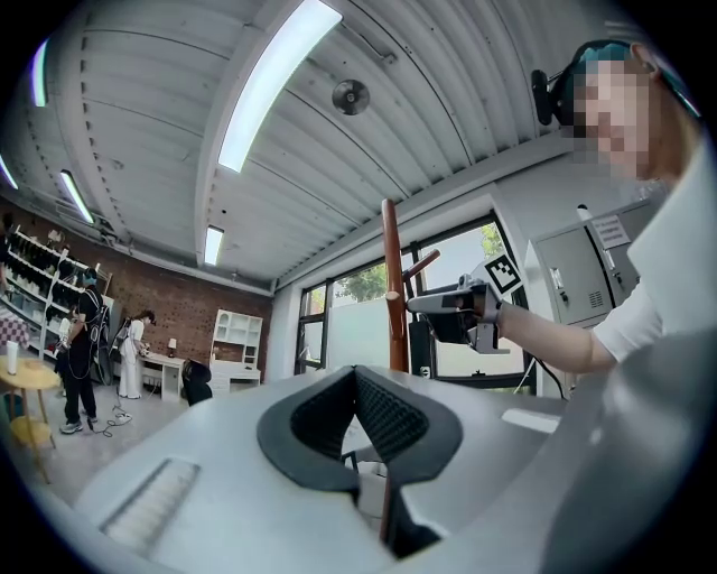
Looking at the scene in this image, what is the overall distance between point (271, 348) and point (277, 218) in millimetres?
3104

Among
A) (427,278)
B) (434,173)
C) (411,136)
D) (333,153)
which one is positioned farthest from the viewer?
(427,278)

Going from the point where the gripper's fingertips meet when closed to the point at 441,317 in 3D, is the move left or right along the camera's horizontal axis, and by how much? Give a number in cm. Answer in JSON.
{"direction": "right", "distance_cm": 13.7}

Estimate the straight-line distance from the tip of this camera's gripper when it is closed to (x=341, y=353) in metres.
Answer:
2.627

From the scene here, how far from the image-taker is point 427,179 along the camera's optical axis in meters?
1.512

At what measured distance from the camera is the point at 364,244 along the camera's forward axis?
2.272 m

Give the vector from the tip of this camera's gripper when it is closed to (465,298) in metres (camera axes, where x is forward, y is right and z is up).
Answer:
(0.124, 0.161, 0.031)

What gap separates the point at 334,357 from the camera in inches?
102.51

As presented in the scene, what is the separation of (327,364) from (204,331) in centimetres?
295.8

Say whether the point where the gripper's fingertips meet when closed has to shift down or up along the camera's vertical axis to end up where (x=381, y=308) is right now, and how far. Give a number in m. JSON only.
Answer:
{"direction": "down", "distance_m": 0.271}

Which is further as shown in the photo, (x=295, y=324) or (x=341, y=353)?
(x=295, y=324)

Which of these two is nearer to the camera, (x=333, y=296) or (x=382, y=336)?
(x=382, y=336)

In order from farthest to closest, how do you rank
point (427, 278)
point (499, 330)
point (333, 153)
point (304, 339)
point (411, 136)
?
point (304, 339)
point (427, 278)
point (333, 153)
point (411, 136)
point (499, 330)

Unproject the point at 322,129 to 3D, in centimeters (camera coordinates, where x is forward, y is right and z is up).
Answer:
(107.9, -27.7, 127.0)

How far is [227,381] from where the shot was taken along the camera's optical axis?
2.630 metres

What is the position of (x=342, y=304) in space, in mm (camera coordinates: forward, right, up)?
(2867, -237, -342)

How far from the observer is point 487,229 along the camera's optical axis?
4.919ft

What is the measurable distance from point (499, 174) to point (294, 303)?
394.1 cm

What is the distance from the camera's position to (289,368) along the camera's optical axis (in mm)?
3152

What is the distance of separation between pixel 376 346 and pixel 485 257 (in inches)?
64.81

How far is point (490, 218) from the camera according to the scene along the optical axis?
1462 mm

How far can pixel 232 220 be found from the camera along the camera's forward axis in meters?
2.037

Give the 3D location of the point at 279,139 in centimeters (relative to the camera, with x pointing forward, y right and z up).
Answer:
(112.3, -66.4, 126.1)

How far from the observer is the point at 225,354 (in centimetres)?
315.8

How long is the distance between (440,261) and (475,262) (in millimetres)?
390

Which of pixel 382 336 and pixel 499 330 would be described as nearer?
pixel 499 330

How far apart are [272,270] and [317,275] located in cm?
136.4
